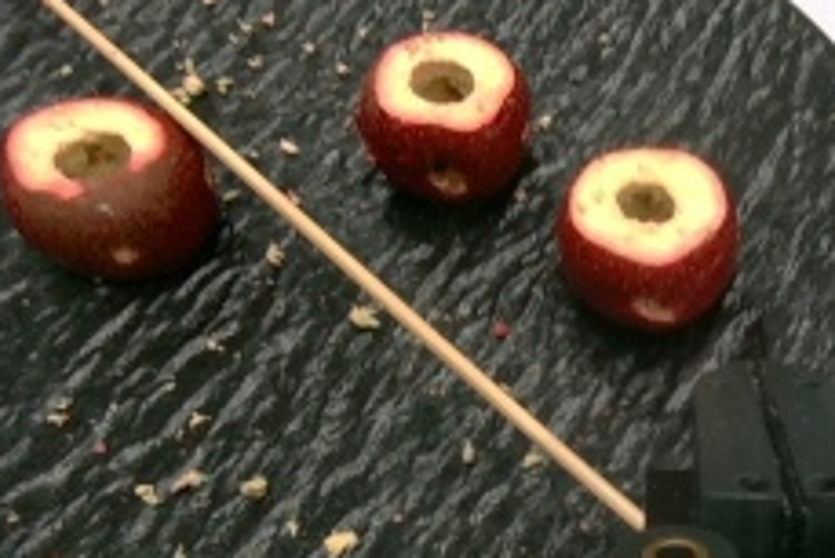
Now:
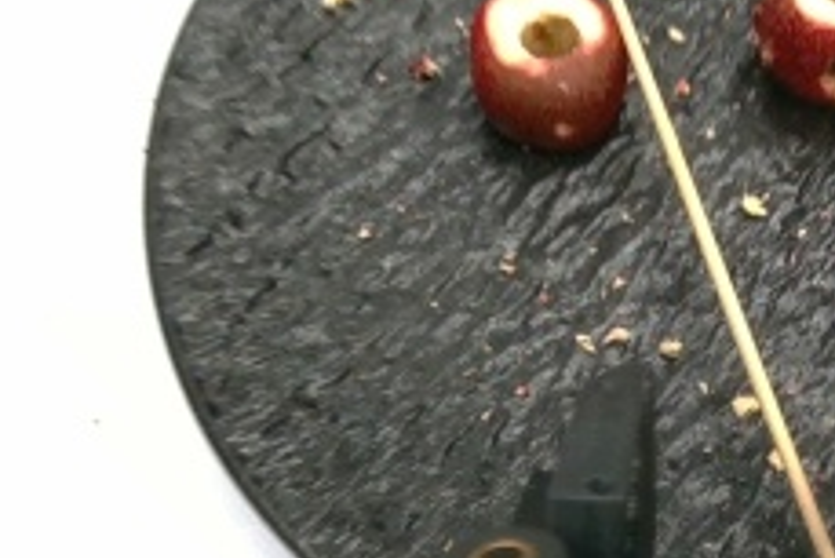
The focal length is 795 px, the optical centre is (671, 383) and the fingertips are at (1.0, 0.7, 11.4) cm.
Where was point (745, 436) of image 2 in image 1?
out of view
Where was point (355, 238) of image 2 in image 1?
out of view
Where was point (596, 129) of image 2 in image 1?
[172, 252]
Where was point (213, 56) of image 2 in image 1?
out of view
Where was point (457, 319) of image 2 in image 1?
out of view
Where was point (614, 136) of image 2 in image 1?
[209, 259]
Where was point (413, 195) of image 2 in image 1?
out of view
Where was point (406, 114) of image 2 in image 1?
out of view
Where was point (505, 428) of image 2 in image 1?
out of view
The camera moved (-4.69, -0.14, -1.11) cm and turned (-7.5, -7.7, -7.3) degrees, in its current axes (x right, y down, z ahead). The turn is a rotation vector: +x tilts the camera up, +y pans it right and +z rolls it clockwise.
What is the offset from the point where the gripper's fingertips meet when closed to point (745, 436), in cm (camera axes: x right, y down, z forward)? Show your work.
Match in image 1: out of view, so can't triangulate
Depth ≈ 13.4 cm
Right of the camera = (x - centre x) * depth / focal length = (745 - 671) * 13.4 / 795 = 1.2 cm
Down from the camera = (y - centre y) * depth / focal length = (436 - 383) * 13.4 / 795 = 0.9 cm
Offset = (right, down, depth) - fingertips = (1.2, 0.9, 13.4) - (1.0, 0.7, 11.4) = (0.2, 0.2, 2.0) cm
Between the fingers? no
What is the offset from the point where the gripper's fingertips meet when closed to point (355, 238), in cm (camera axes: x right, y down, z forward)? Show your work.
Match in image 1: out of view, so can't triangulate
Depth ≈ 13.8 cm
Right of the camera = (x - centre x) * depth / focal length = (355 - 671) * 13.8 / 795 = -5.5 cm
Down from the camera = (y - centre y) * depth / focal length = (238 - 383) * 13.8 / 795 = -2.5 cm
Offset = (right, down, depth) - fingertips = (-5.5, -2.5, 13.8) - (1.0, 0.7, 11.4) = (-6.5, -3.2, 2.4) cm
Between the fingers? no
